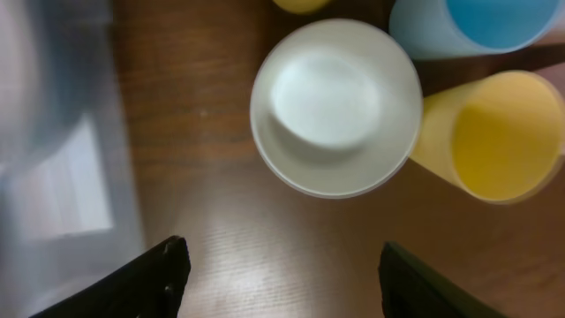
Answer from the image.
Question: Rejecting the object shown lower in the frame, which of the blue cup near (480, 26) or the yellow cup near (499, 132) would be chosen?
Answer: the blue cup

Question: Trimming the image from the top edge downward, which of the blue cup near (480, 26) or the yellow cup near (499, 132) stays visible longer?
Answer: the yellow cup

